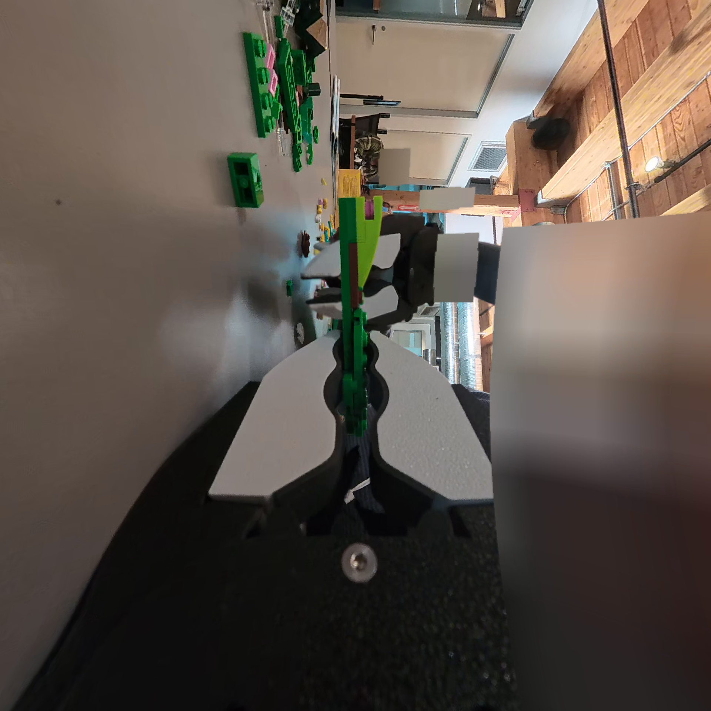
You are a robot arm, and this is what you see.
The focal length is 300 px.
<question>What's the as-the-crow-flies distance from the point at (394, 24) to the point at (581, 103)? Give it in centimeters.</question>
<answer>241.0 centimeters.</answer>
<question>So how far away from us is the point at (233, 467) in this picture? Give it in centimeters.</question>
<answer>6.9 centimeters.</answer>
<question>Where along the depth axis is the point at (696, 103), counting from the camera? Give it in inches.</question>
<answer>93.9 inches.</answer>
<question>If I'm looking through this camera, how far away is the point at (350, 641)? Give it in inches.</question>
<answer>1.6 inches.</answer>
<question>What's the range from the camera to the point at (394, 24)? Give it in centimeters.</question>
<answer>315.7 centimeters.</answer>
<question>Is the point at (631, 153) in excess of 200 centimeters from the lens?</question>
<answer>Yep.</answer>
